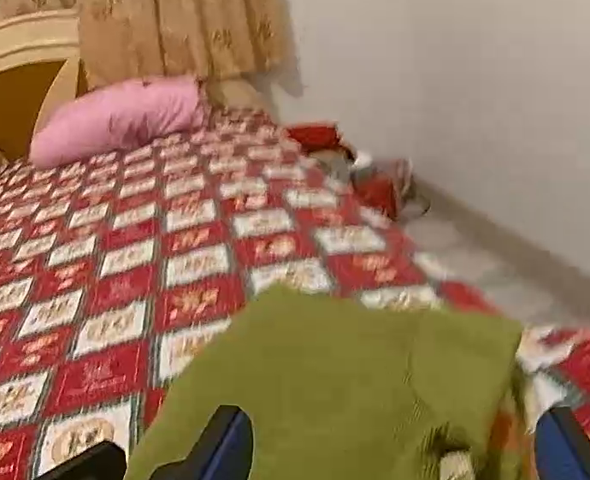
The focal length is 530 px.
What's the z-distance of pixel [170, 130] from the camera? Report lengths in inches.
59.9 in
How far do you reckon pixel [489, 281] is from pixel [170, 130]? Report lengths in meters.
1.110 m
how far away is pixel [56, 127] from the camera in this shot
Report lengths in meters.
1.478 m
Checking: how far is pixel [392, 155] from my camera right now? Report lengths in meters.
2.263 m
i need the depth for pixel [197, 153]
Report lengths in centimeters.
125.1 cm
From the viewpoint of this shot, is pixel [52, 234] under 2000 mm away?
yep
